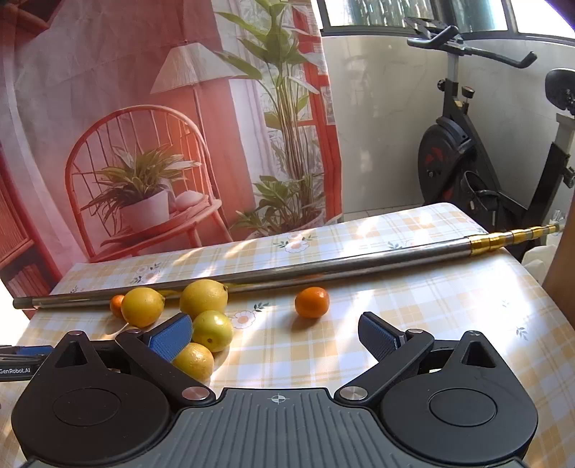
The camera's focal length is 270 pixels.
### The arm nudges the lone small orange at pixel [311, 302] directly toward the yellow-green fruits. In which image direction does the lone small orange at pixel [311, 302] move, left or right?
left

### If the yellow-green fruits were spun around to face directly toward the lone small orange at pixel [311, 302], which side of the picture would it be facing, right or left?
right

